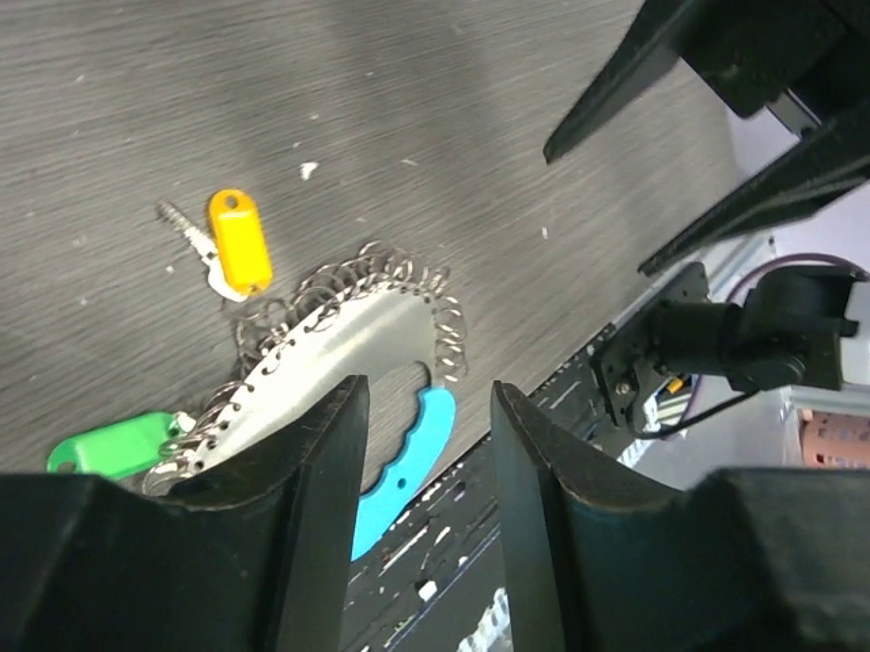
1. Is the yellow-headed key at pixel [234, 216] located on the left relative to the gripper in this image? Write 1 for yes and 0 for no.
1
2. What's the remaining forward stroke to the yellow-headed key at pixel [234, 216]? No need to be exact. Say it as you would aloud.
Eleven centimetres
